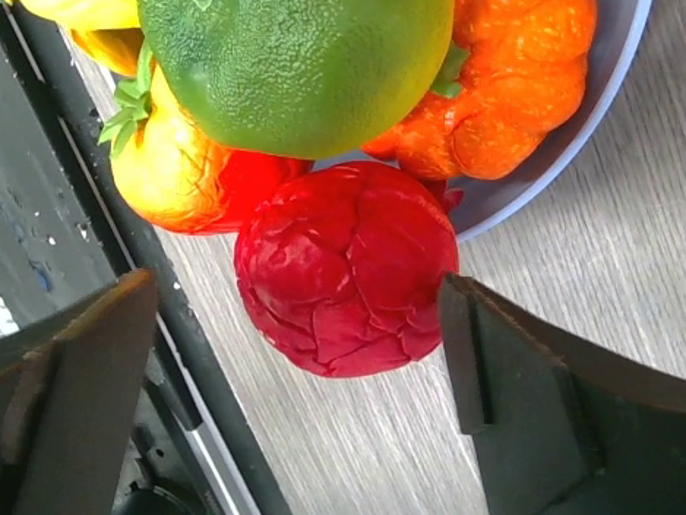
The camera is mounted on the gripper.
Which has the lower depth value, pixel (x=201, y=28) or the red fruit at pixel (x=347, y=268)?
Pixel (x=201, y=28) is closer to the camera.
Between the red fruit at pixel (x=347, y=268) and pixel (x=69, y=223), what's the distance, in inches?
Roughly 9.0 inches.
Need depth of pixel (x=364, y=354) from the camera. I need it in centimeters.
It's 15.5 centimeters away.
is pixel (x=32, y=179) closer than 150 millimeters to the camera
No.
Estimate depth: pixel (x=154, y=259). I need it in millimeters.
I'd say 320 millimeters.
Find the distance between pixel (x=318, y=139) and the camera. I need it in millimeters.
I'd say 121 millimeters.
